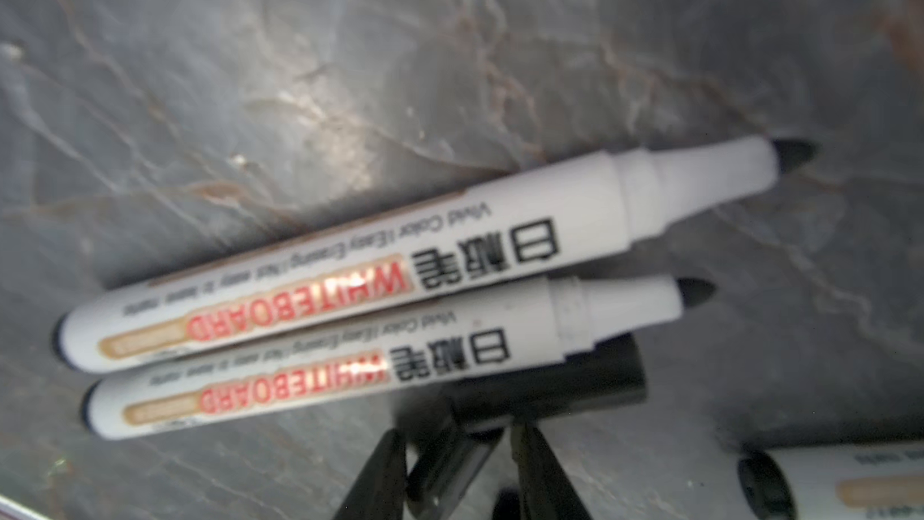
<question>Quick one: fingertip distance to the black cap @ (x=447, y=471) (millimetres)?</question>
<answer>Around 9 millimetres to the black cap @ (x=447, y=471).</answer>
